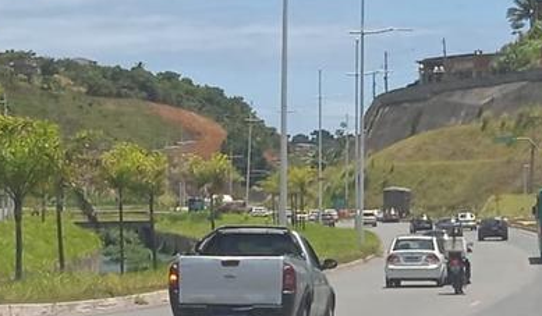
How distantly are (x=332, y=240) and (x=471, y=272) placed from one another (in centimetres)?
2048

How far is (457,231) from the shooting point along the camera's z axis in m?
45.9

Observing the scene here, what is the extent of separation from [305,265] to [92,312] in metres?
9.59

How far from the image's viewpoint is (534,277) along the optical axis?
165 ft

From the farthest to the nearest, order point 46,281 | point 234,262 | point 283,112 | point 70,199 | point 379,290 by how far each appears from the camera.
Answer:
point 70,199 > point 283,112 > point 379,290 > point 46,281 > point 234,262

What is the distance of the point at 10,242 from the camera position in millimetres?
66742

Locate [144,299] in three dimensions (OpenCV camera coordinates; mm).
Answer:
(-2950, 3307, 35358)

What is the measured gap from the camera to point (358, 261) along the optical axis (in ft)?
204

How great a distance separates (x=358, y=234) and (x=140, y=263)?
11840 millimetres

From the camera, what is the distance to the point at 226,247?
2387 cm

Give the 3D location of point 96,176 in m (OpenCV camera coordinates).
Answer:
(-7.65, 0.80, 66.75)

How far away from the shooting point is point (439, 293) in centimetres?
4265

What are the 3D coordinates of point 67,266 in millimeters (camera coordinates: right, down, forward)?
(-9056, 4839, 67597)

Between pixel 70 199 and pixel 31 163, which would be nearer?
pixel 31 163

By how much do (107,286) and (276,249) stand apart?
1265cm

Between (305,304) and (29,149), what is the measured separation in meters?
24.5

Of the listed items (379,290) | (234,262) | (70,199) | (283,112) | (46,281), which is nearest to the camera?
(234,262)

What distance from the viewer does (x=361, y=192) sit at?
76.6 meters

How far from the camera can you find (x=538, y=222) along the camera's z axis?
63.4 m

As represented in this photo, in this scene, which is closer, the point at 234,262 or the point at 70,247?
the point at 234,262

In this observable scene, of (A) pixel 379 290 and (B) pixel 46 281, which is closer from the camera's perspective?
(B) pixel 46 281

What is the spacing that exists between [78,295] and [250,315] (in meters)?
11.9

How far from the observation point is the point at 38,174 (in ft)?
153
